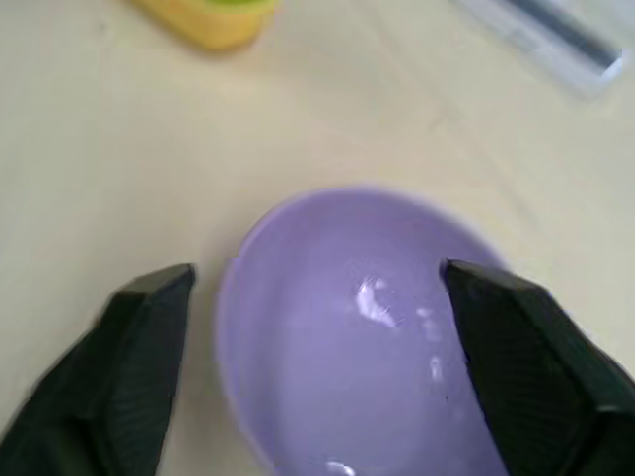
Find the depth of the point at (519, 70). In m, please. Roughly 0.365 m
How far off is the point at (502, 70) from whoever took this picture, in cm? Roughly 36.0 cm
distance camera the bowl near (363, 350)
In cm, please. Roughly 19.5 cm
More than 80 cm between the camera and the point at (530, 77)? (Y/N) N
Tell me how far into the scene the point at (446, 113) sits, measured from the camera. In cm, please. Roughly 31.4 cm
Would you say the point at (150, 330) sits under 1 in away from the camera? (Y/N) N
